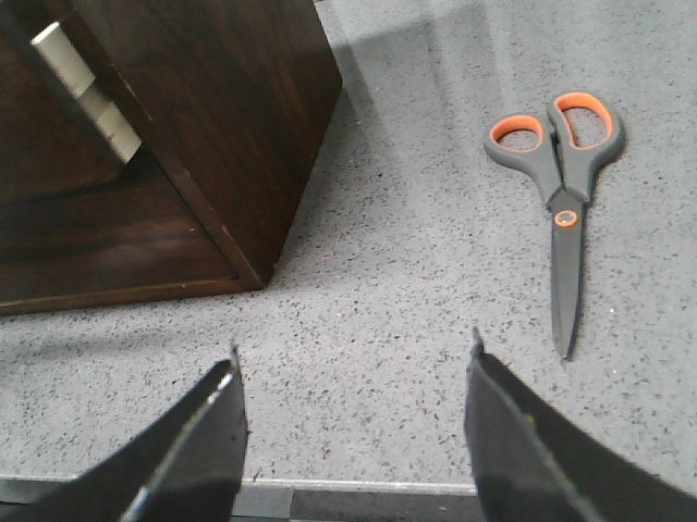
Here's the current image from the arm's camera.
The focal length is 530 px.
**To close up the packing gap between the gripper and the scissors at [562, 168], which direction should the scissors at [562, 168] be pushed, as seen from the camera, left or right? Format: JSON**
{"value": "left"}

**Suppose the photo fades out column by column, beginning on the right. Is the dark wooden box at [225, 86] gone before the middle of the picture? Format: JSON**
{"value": "no"}

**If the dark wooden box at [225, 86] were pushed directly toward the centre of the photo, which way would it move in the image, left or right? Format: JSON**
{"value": "right"}

